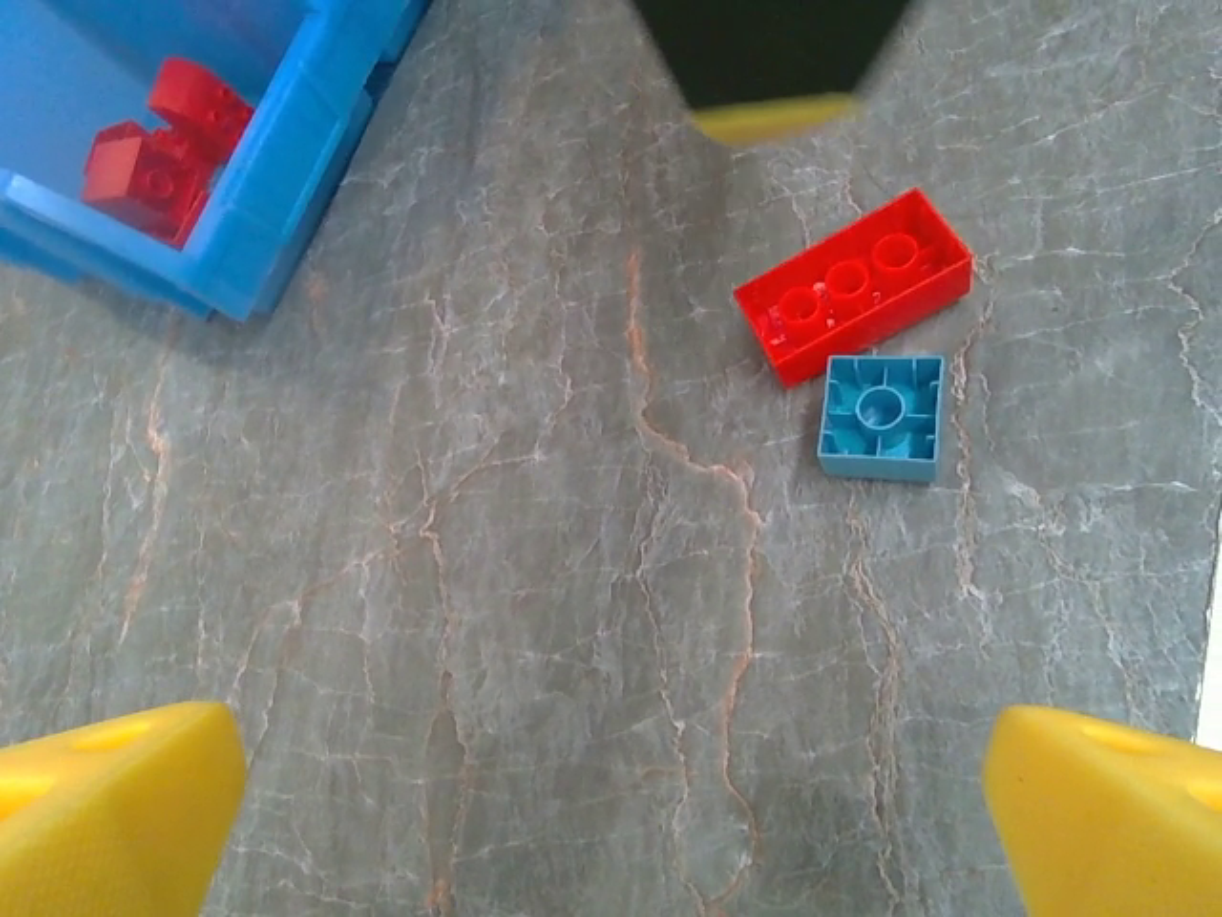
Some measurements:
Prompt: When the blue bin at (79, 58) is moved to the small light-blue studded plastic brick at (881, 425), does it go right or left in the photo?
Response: right

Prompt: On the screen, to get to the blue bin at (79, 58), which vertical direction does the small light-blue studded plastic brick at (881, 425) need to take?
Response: up

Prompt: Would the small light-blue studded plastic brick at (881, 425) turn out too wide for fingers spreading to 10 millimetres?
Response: yes

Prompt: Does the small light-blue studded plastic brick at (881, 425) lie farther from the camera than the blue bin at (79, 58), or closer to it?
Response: closer

